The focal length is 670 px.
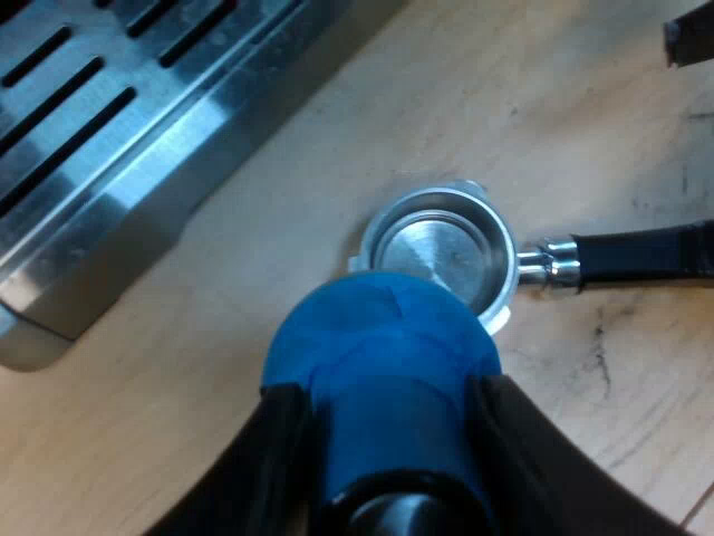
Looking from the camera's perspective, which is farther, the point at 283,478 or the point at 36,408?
the point at 36,408

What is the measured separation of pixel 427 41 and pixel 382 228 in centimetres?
10.5

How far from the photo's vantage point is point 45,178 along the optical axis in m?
0.23

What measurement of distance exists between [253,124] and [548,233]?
0.452ft

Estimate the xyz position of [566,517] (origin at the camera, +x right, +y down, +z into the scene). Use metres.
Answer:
(0.022, 0.026, 0.075)

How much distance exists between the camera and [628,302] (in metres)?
0.30

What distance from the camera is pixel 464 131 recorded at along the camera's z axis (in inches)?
12.08

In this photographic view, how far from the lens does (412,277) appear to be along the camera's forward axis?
5.45 inches

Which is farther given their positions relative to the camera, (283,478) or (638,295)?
(638,295)

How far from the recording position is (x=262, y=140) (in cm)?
29.6

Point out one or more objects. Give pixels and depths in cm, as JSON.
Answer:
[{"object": "holder", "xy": [442, 251], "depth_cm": 27.4}, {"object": "blue tamper", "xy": [379, 346], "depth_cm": 12.4}, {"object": "slotted drip tray", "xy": [112, 145], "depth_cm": 23.1}]

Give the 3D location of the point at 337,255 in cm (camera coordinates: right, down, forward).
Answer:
(-1.2, -1.3, 29.2)

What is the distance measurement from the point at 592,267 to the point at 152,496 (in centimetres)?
19.8

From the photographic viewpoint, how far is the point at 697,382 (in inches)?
11.82

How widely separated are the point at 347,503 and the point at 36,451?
22.7 cm

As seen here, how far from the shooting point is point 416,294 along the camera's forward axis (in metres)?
0.14

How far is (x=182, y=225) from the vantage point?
10.43 inches

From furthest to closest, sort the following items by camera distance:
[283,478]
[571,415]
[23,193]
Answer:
[571,415]
[23,193]
[283,478]
